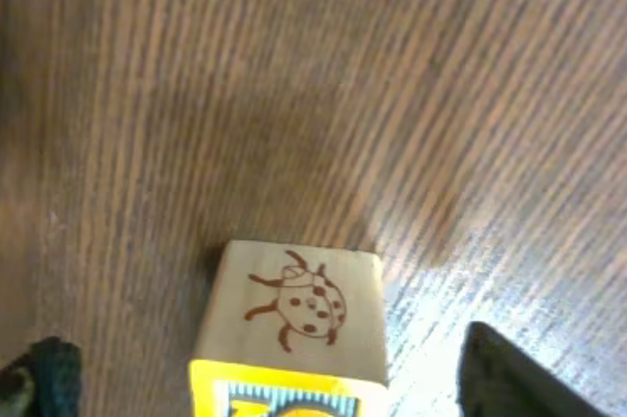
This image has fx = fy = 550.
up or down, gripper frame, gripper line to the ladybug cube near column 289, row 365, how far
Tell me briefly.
Just 0.4 inches up.
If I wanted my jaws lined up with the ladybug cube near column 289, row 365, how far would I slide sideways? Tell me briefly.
0.3 inches right or so.
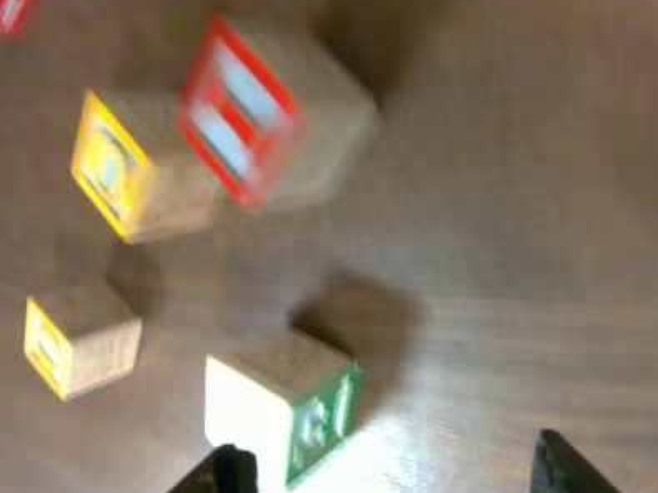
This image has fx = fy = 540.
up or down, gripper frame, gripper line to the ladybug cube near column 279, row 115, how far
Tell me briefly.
Just 2.1 inches up.
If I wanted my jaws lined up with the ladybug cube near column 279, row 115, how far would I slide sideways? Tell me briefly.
0.8 inches left or so.
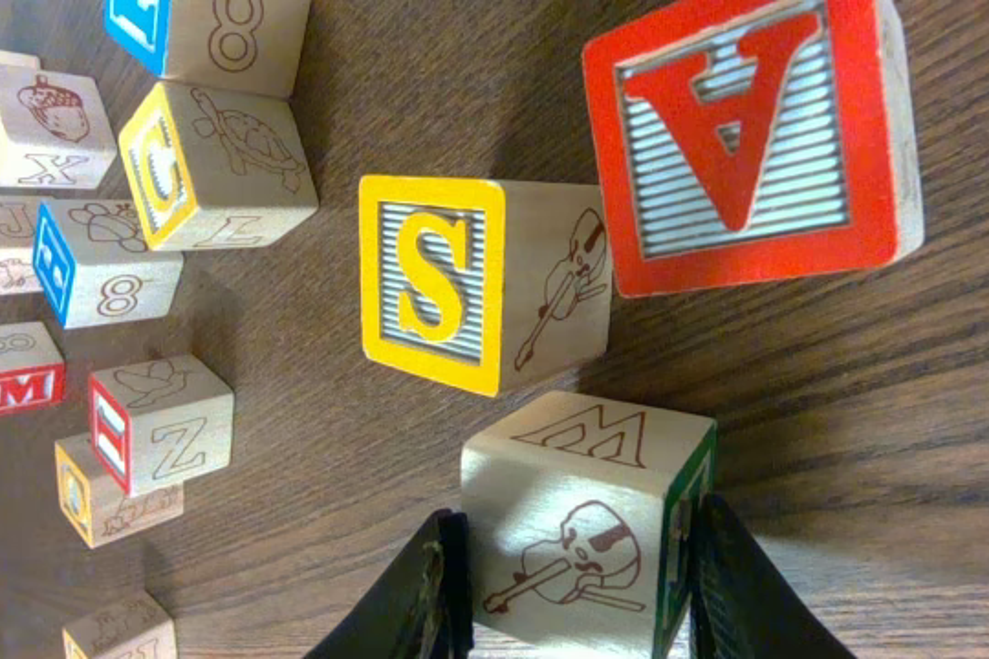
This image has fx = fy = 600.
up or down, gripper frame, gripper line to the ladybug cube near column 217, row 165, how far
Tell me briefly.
Just 1.9 inches up.
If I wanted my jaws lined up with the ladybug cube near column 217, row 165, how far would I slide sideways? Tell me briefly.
3.1 inches left or so.
